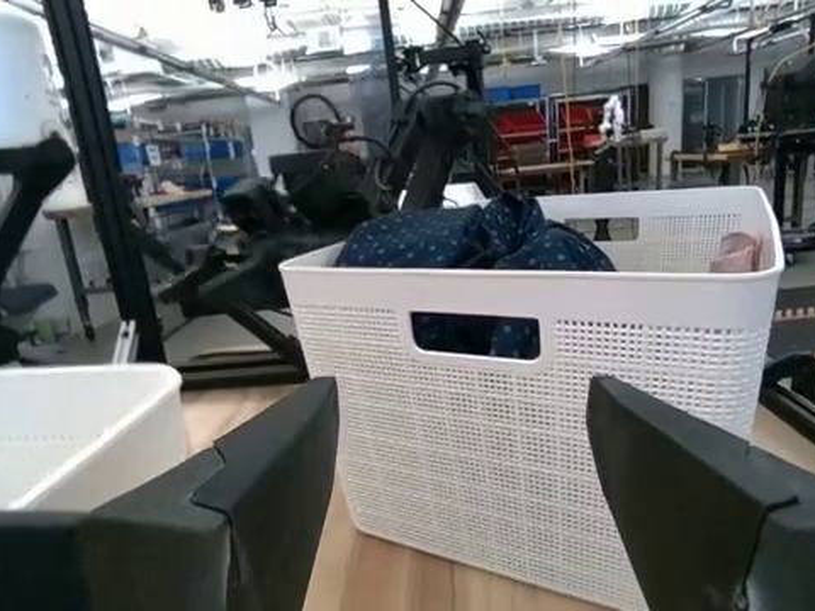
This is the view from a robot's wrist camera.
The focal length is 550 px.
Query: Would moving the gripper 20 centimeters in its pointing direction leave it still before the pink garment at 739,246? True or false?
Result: true
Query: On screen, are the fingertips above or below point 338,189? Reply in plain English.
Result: In the image, the fingertips are below point 338,189.
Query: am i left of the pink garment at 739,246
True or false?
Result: true
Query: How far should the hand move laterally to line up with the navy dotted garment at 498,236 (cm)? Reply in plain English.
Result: The lateral move that lines the hand up with the navy dotted garment at 498,236 is 6.2 centimeters to the right.
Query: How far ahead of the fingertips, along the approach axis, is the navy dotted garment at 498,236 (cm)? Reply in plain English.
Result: In the gripper's forward direction, the gap from the tips to the navy dotted garment at 498,236 measures 34.3 centimeters.
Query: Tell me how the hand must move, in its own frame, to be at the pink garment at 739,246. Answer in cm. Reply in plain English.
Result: The fingertips will meet the pink garment at 739,246 after a gripper-frame move of 22.8 centimeters to the right, 4.1 centimeters down and 28.9 centimeters forward.
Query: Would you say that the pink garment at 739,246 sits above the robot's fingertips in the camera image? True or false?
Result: True.
